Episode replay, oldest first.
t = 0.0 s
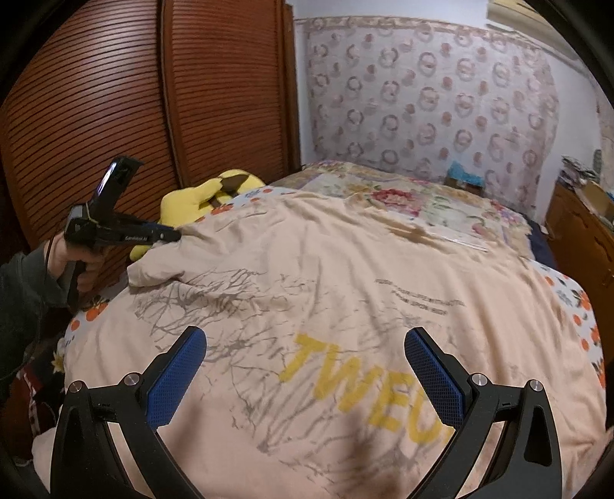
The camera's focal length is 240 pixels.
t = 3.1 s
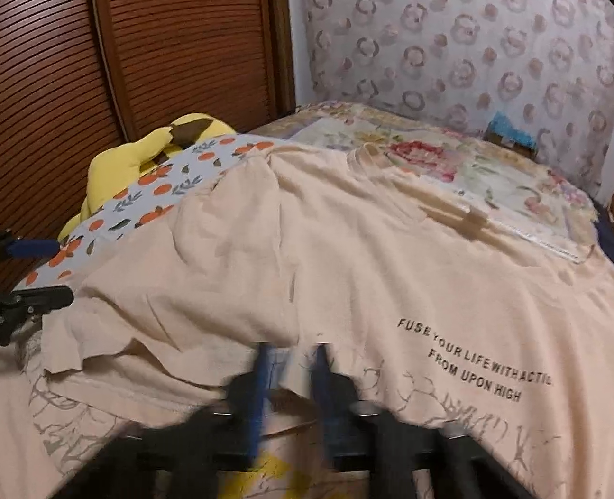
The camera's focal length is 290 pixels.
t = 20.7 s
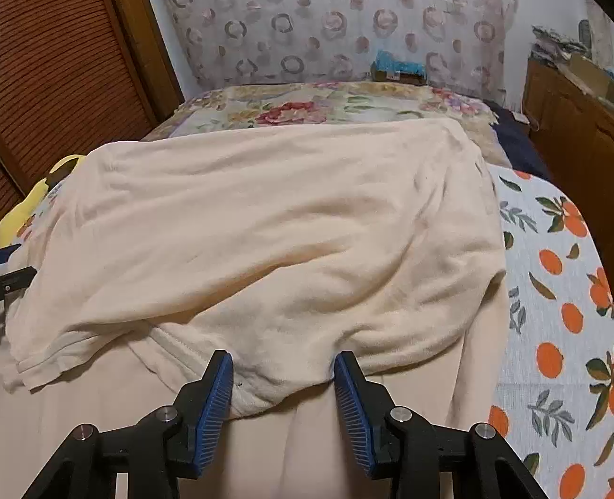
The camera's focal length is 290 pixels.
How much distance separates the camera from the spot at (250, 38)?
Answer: Approx. 1.63 meters.
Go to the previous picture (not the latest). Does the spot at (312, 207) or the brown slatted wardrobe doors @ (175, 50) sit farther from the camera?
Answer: The brown slatted wardrobe doors @ (175, 50).
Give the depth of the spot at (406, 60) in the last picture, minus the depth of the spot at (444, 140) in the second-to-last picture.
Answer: 0.53 meters.
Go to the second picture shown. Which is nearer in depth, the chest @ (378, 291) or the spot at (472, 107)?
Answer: The chest @ (378, 291).
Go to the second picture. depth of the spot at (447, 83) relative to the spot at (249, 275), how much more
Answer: Approx. 1.33 meters.
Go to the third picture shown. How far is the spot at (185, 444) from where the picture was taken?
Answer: Approx. 0.06 meters.
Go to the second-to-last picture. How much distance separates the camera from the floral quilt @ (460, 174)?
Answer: Approx. 0.84 meters.
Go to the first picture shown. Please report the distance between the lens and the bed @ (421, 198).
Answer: Approx. 1.05 meters.
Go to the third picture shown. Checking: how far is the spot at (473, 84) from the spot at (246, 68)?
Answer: Approx. 1.57 meters.
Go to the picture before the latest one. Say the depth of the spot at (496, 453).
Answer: Approx. 0.09 meters.
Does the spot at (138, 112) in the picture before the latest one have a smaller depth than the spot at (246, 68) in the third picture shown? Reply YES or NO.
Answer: YES.
